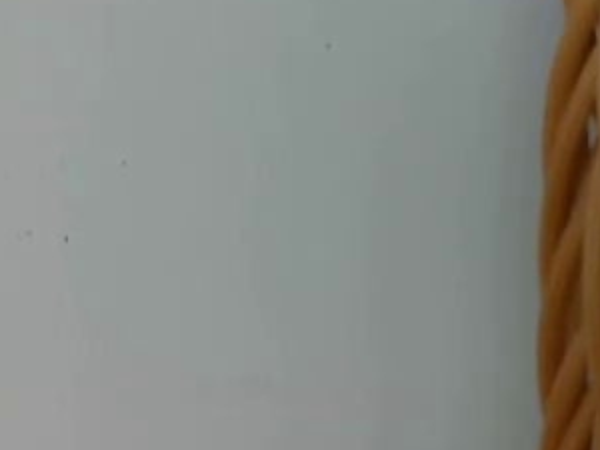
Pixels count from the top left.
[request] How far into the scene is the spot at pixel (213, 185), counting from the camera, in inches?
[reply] The spot at pixel (213, 185) sits about 9.2 in away.
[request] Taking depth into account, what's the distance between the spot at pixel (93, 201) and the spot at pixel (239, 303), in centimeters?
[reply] Best guess: 3.6 cm.
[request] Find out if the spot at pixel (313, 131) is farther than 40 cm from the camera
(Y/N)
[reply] N
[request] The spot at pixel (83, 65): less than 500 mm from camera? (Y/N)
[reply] Y
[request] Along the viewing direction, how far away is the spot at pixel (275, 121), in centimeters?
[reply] About 23.7 cm from the camera.
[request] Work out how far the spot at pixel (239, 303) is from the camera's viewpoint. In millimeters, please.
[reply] Approximately 239 mm.
